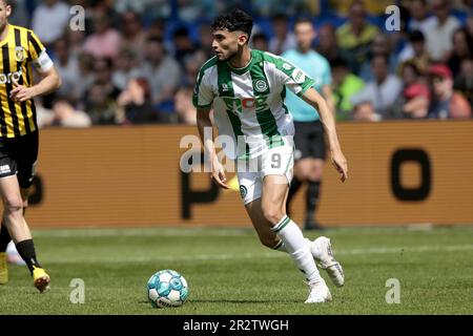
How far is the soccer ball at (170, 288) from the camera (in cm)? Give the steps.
Opposite edges: (146, 289), (189, 289)
Physical size ≈ 31.7 cm
Apparent size = 189 - 146 = 43 px
Focal length ≈ 1160 px
Depth = focal length × physical size / apparent size = 1160 × 31.7 / 43 = 855.2 cm
